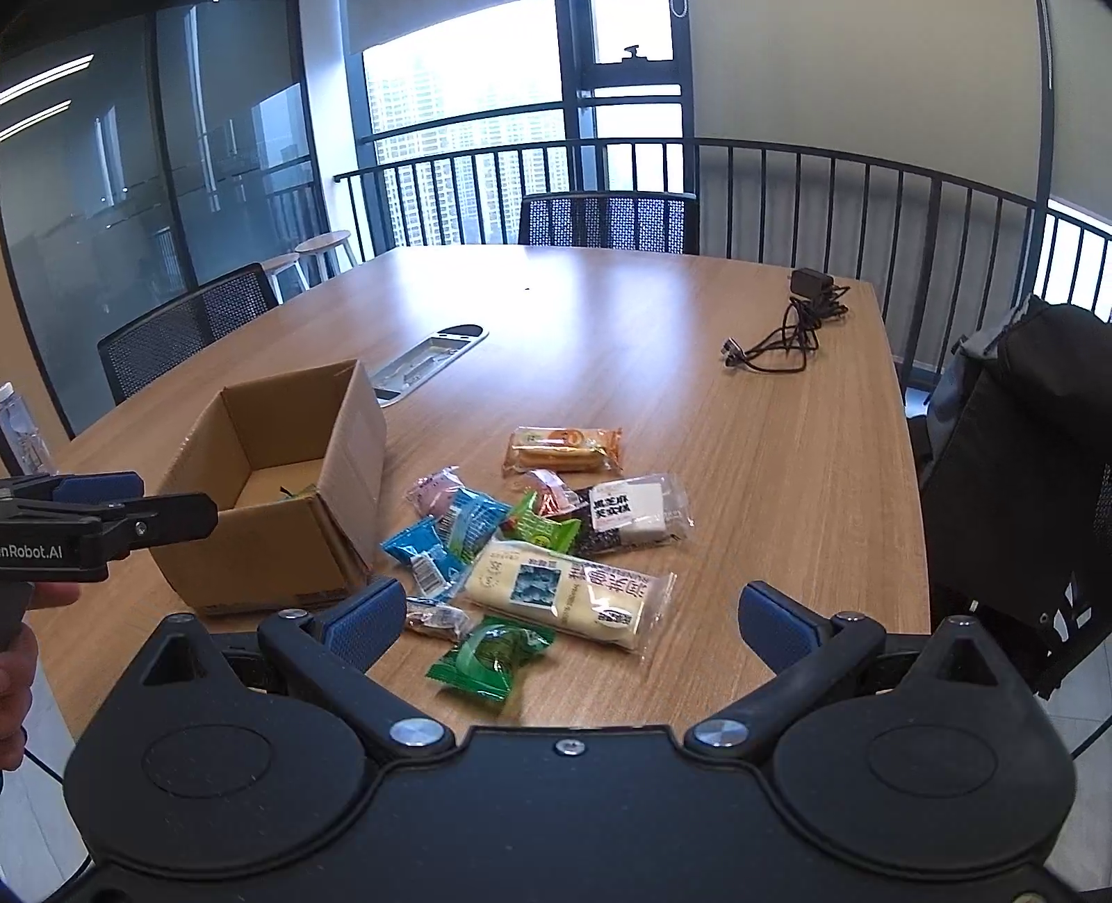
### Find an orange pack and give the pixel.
563,448

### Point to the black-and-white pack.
629,510

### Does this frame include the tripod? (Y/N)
N.

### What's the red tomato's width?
No red tomato visible.

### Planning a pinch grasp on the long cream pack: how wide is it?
47 mm.

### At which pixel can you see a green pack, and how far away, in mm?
497,657, 265 mm

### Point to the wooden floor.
Not in this picture.

